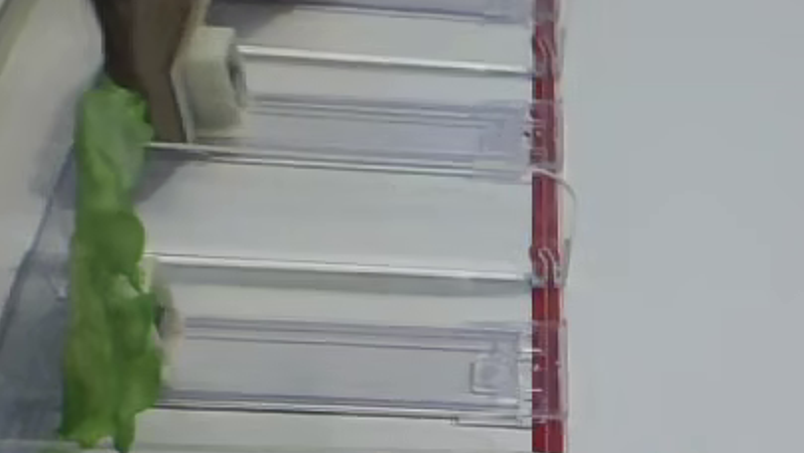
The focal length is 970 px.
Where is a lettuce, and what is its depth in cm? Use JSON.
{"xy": [112, 360], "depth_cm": 24.5}
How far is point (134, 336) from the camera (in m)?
0.232
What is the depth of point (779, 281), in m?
0.370
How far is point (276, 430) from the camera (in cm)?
31.5
